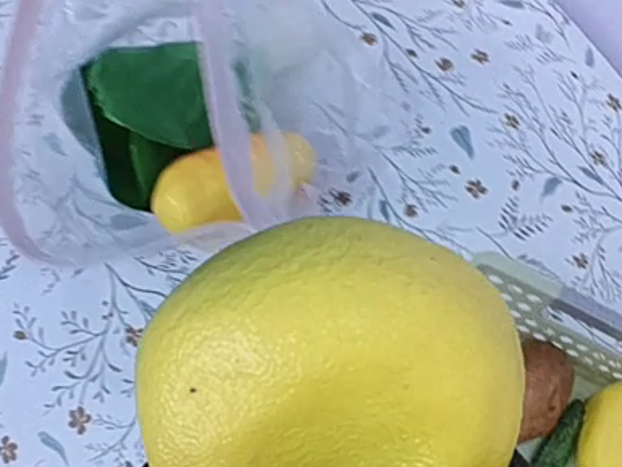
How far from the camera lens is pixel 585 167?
0.447m

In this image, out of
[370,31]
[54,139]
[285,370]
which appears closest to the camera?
[285,370]

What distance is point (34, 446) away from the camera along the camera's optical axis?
339mm

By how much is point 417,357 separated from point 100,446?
0.340 metres

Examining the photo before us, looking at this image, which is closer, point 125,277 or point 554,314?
point 554,314

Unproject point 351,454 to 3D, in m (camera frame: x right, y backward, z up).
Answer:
(0.006, -0.075, -0.032)

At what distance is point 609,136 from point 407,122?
0.201 meters

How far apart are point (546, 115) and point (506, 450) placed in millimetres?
450

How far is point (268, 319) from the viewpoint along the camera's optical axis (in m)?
0.073

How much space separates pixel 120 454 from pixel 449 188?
0.320m

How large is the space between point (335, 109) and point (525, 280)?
8.63 inches

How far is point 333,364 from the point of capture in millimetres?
72

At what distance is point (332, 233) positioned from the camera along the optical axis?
81 millimetres

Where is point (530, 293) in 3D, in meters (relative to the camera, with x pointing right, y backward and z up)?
(0.137, -0.326, -0.039)

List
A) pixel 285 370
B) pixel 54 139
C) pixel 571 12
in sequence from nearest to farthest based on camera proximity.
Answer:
pixel 285 370
pixel 54 139
pixel 571 12

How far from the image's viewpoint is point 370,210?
1.381 feet

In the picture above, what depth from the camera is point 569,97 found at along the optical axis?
0.474 meters

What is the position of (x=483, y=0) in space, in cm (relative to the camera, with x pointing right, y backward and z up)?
(17.9, -51.3, 23.8)

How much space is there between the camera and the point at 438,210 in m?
0.424

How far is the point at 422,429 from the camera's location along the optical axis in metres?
0.075

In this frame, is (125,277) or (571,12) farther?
(571,12)

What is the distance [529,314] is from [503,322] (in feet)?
0.964

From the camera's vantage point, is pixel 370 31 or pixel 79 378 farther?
pixel 370 31
